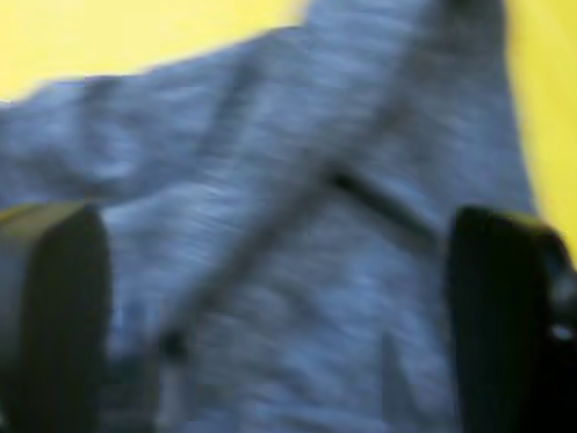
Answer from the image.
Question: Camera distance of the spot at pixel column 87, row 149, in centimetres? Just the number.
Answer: 17.3

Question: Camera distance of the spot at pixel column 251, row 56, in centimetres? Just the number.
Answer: 18.6

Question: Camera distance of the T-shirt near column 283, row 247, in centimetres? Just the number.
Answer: 18.4

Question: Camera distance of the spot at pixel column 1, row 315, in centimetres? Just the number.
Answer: 7.4

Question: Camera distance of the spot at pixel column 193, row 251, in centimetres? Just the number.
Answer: 15.5

